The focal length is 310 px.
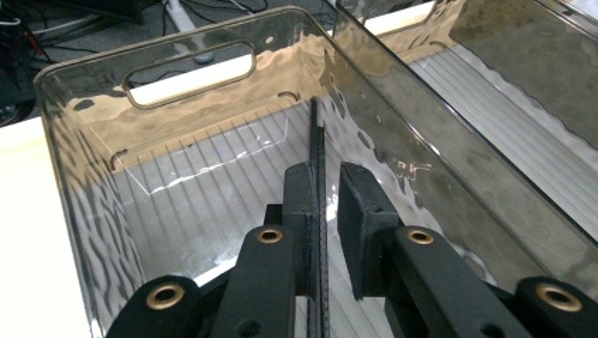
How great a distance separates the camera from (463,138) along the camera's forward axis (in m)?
0.16

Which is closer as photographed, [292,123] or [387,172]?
[387,172]

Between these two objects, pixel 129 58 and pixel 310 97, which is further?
pixel 310 97

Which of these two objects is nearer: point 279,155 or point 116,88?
point 116,88

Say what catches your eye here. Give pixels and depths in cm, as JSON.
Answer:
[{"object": "thin dark stick", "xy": [315, 133], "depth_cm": 23.4}, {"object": "bin", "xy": [78, 162], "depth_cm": 14.8}]

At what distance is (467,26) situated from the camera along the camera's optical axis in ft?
0.97

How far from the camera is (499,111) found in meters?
0.27

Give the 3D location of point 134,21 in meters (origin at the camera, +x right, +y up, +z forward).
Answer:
(-0.644, 0.578, 1.188)

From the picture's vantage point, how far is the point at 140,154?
21.6 cm

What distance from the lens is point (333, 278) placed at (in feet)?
0.60

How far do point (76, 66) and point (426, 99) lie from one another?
0.19 metres

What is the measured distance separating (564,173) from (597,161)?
0.108 ft

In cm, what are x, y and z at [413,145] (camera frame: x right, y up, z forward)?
(5.9, 1.2, 15.6)

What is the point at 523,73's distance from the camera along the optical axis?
0.27 meters

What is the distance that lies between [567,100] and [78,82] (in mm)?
351

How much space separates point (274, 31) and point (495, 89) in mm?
219

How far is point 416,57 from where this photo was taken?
30.3cm

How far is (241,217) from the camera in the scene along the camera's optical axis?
0.651ft
